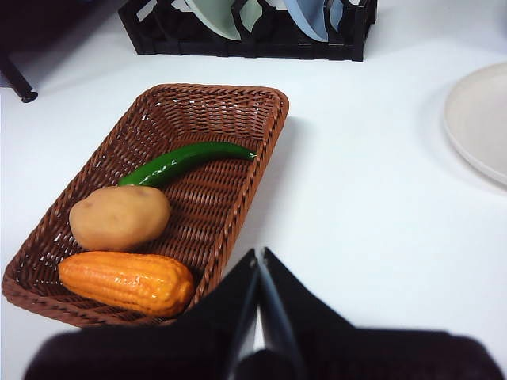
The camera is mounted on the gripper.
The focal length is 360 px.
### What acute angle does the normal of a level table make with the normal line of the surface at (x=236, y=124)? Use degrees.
68°

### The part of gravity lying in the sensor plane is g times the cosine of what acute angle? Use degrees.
49°

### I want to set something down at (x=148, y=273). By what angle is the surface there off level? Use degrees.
3°

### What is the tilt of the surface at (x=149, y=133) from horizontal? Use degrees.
69°

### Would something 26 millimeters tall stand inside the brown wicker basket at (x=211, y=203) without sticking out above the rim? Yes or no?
yes

